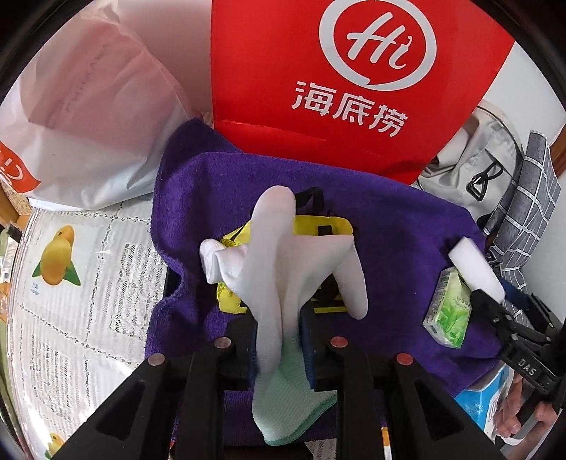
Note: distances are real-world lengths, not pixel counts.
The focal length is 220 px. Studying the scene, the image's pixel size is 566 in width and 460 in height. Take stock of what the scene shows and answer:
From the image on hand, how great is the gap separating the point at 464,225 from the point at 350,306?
8.34 inches

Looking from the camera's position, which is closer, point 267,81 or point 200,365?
point 200,365

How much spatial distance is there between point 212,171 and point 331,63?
0.124m

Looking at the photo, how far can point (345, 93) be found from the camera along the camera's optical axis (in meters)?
0.128

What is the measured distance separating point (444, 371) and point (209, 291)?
225 mm

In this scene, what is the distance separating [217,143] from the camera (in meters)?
0.175

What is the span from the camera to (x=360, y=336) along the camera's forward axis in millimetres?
157

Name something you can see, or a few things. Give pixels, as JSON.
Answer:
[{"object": "white glove", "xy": [279, 254]}]

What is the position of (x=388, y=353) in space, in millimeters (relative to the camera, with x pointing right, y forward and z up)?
(94, 153, -93)

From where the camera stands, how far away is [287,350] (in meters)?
0.096

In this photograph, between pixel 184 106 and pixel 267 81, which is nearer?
pixel 267 81

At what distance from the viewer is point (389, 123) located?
0.475 feet

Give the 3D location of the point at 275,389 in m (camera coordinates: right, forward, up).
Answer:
(-0.002, 0.092, -0.072)

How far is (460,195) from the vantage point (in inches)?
7.93

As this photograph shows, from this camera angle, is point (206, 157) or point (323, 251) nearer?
point (323, 251)

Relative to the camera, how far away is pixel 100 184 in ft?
0.412

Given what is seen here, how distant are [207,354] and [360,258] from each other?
157 mm

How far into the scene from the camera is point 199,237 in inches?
5.74
